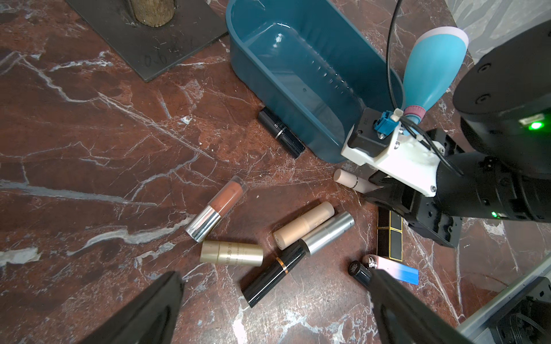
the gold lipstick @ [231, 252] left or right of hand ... left
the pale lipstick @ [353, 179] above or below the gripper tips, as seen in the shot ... above
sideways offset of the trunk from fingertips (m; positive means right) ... -0.14
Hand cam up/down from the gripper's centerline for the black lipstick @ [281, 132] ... up
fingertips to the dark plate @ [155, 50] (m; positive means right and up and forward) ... [-0.15, 0.11, 0.22]
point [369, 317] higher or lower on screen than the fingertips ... lower
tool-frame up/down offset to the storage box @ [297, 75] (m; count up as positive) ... 0.08
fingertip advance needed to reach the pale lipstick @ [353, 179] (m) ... 0.18
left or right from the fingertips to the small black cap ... right
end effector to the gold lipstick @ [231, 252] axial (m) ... 0.08
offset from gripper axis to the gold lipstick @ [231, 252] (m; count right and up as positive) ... [-0.04, -0.07]
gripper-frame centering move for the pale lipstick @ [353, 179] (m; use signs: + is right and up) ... [0.11, -0.05]
